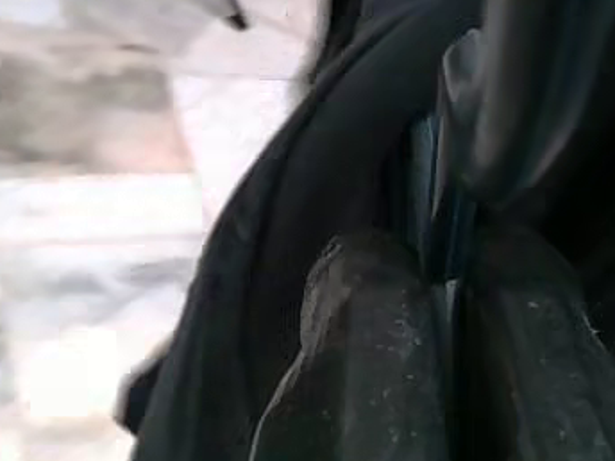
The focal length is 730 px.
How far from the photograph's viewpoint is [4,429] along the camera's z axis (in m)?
0.87

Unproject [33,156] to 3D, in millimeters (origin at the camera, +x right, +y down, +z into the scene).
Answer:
(-396, -109, 1098)

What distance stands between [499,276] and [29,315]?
0.96m

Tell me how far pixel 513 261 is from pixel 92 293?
95.1 cm

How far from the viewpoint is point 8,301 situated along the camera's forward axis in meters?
0.96

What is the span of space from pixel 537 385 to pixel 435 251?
2.1 cm

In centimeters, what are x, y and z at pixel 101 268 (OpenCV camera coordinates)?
(-27.0, 5.1, 99.4)

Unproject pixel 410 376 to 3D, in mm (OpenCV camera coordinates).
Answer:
(9, 13, 62)

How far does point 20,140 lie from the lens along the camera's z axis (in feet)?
3.66

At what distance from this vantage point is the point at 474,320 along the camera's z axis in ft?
0.22

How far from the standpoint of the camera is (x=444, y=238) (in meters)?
0.07

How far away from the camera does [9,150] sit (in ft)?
3.61

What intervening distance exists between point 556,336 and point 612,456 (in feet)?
0.04

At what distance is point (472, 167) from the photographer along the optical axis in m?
0.07

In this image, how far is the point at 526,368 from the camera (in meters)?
0.06

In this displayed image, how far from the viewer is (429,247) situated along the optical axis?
0.08 meters

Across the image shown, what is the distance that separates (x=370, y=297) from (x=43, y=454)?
87.5cm
